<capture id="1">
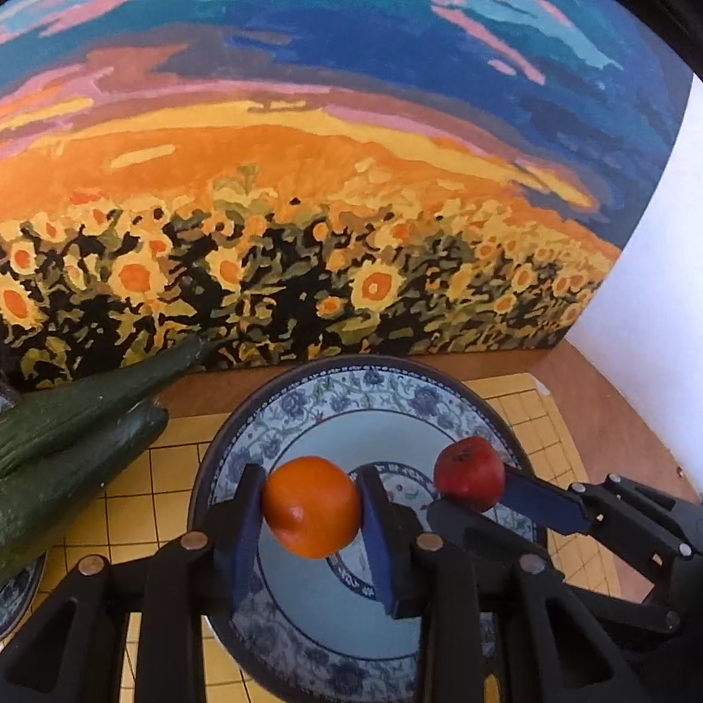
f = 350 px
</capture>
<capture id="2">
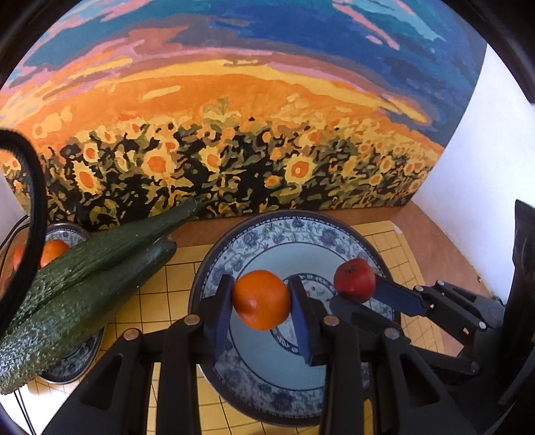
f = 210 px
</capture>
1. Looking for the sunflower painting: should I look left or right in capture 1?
left
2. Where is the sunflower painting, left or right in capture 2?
left
